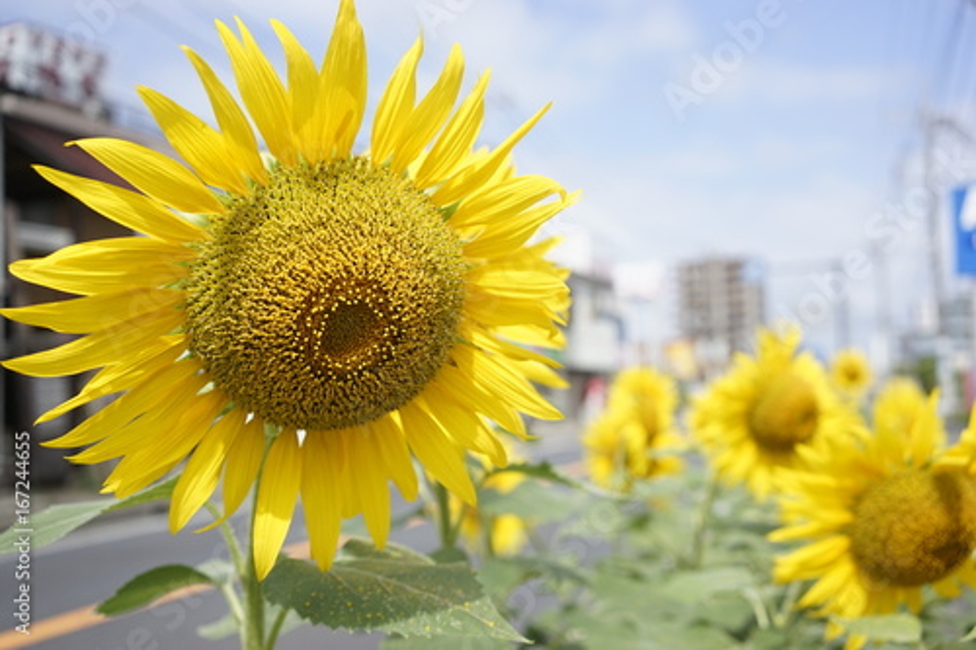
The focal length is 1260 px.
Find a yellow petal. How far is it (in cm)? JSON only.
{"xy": [106, 266], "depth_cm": 55.3}
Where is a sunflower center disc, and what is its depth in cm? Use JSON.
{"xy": [326, 295], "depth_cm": 58.4}
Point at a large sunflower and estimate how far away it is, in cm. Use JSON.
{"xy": [768, 412], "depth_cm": 138.5}
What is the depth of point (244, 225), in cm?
57.9
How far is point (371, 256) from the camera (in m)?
0.59
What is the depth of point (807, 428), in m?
1.36
